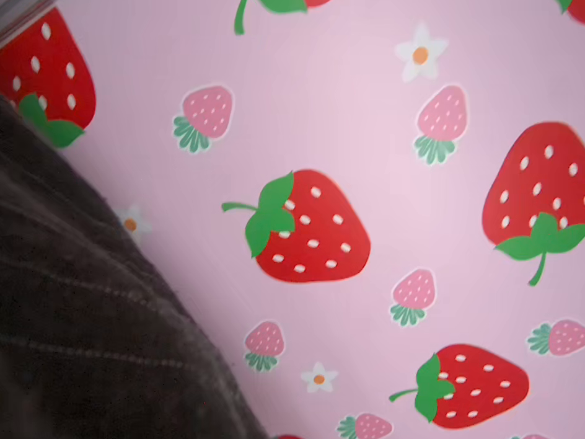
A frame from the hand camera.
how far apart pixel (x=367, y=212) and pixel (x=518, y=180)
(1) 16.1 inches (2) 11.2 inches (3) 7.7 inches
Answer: 3
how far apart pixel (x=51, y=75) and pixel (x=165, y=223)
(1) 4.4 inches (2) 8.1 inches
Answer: 2
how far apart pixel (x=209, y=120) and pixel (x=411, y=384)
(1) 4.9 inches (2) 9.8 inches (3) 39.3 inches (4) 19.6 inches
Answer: 4
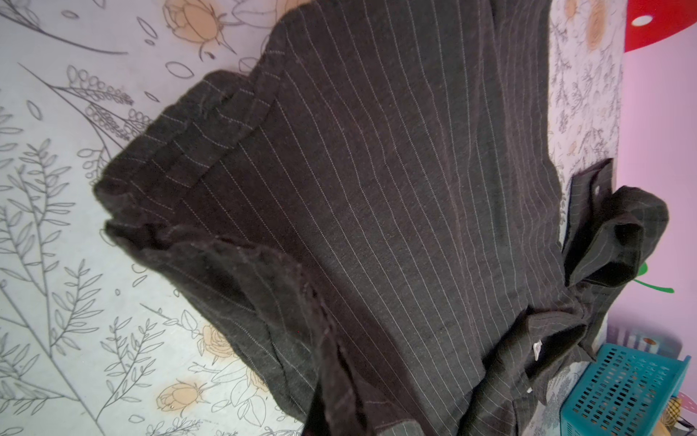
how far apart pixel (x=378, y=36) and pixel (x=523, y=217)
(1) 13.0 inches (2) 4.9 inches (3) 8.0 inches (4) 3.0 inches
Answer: 3
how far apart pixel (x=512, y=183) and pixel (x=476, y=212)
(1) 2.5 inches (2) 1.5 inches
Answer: 2
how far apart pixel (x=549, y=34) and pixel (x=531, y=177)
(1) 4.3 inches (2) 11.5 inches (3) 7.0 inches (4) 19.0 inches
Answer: 1
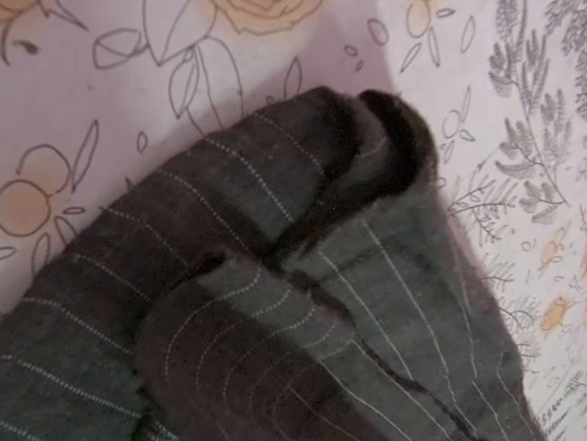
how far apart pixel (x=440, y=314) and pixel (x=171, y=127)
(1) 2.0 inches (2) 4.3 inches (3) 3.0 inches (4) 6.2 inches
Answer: 2
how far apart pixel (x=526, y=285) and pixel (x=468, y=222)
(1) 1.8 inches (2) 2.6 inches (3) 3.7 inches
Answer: 2
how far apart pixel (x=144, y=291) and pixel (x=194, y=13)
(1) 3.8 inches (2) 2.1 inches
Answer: 2
